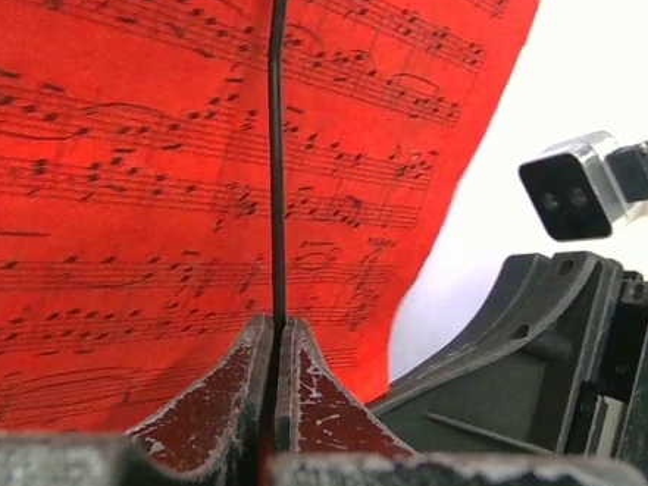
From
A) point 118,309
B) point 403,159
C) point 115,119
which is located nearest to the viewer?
point 115,119

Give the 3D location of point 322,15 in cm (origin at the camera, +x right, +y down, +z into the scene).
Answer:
(0.0, -5.3, 14.9)

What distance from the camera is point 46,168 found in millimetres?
122

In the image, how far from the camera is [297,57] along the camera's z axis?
0.15m

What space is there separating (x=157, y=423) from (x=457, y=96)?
141mm

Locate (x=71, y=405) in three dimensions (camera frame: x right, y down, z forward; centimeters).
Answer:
(-6.2, 4.0, 15.2)

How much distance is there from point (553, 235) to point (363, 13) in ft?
0.57

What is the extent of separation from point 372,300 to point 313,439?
5.36 inches

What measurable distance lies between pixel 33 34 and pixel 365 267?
12.1cm

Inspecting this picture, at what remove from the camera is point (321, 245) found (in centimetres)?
18.5

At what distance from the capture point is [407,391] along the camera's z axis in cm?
22.7

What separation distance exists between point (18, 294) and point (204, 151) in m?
0.05

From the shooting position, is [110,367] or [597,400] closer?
[110,367]

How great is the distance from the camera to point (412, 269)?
219 mm

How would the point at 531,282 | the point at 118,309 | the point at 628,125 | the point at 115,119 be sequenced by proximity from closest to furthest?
the point at 115,119
the point at 118,309
the point at 531,282
the point at 628,125

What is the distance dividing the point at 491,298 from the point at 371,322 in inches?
2.95

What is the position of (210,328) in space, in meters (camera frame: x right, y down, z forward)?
(-0.031, 0.023, 0.172)

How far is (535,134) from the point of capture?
1.917 feet

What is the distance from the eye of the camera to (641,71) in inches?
21.19

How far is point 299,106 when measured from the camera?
15.7 cm

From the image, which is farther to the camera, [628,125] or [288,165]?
[628,125]

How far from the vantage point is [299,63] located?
0.15 metres

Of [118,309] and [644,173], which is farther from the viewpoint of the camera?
[644,173]
